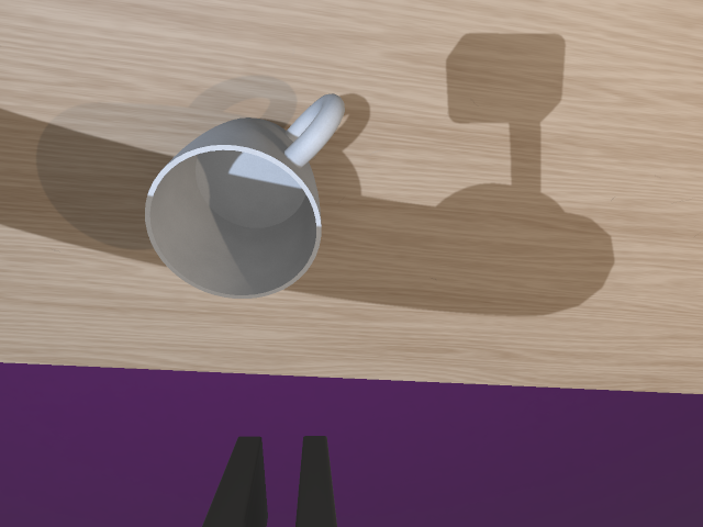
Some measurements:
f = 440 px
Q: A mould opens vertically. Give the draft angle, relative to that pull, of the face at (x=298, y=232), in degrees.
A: about 6°
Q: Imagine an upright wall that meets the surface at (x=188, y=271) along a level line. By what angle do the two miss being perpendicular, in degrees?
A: about 88°
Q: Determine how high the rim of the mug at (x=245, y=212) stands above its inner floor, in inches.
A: about 2 in
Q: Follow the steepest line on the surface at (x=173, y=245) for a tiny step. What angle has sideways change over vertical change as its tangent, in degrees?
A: about 2°
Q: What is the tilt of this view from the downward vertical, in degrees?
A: about 32°
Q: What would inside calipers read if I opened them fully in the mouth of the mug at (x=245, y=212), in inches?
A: about 3 in
